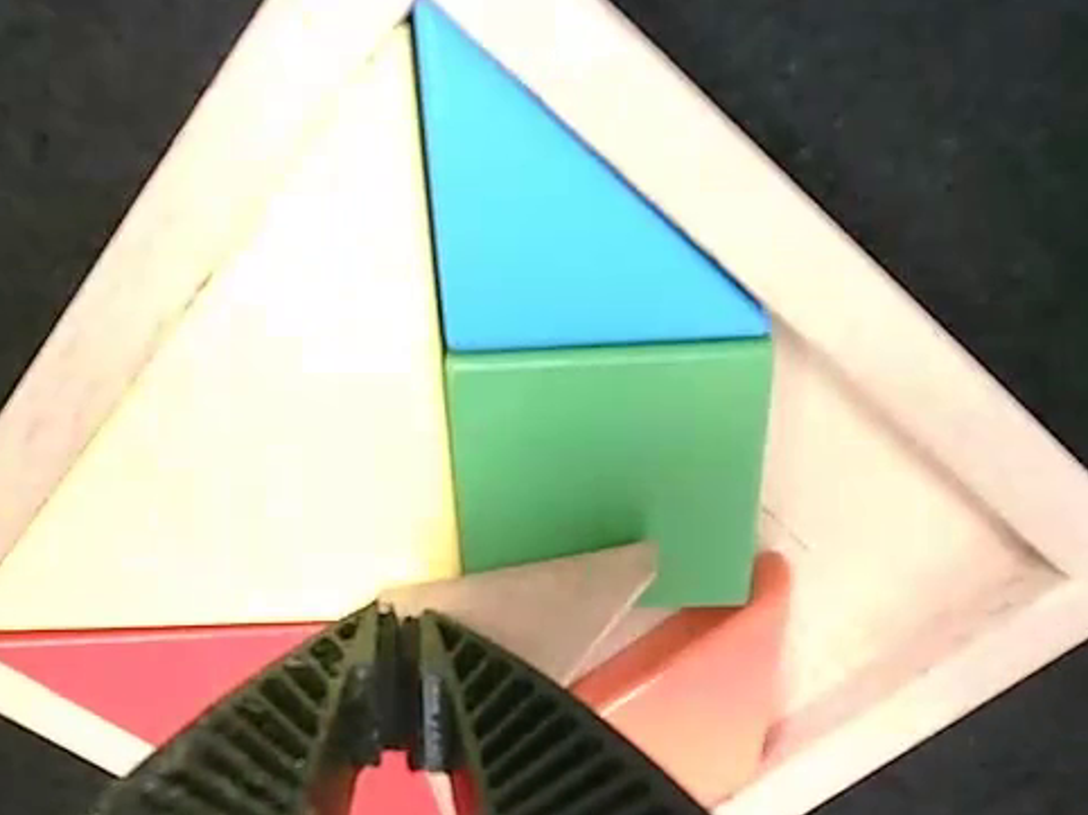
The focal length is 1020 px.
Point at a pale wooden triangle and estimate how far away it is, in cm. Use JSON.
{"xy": [540, 592], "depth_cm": 12.7}
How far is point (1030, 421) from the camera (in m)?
0.12
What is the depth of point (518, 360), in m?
0.12
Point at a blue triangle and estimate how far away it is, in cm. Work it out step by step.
Pixel: (551, 202)
Edges: (445, 327), (600, 159)
Apparent size = √((600 - 445)² + (327 - 159)²) = 229 px
True size ≈ 2.4 cm
Depth = focal length × true size / apparent size = 1020 × 2.4 / 229 = 10.7 cm
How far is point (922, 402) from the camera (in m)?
0.12
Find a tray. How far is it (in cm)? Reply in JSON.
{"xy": [134, 314], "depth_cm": 11.8}
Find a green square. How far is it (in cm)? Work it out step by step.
Pixel: (608, 459)
Edges: (456, 486), (760, 470)
Apparent size = √((760 - 456)² + (486 - 470)²) = 304 px
True size ≈ 3.7 cm
Depth = focal length × true size / apparent size = 1020 × 3.7 / 304 = 12.4 cm
